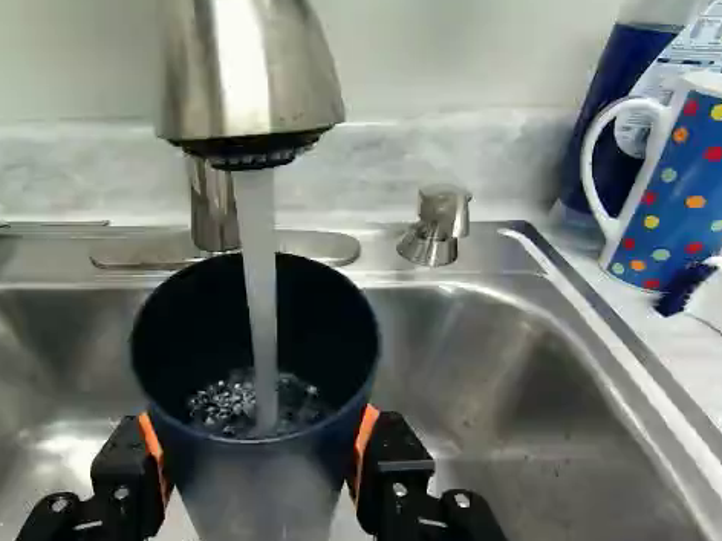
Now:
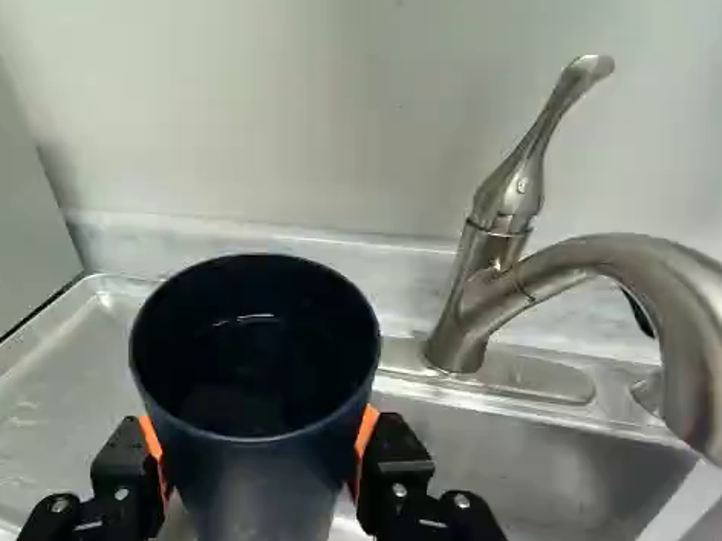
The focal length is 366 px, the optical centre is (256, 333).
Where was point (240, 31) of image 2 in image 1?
out of view
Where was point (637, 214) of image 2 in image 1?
[380, 60]
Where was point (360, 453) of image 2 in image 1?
on the gripper
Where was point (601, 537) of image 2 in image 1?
[398, 398]
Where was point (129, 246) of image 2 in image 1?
out of view
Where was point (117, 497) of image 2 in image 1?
on the gripper
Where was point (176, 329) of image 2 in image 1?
moved
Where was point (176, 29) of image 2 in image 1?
out of view
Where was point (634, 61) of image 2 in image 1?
out of view
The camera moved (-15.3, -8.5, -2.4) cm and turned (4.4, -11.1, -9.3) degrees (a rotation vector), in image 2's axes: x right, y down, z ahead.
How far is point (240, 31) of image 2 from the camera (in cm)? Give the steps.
Same point in image 1: out of view, so can't triangulate
Estimated depth ≈ 34.7 cm
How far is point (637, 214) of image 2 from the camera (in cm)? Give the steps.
Same point in image 1: (380, 60)
Lens distortion: too large to triangulate
Estimated depth ≈ 34.4 cm
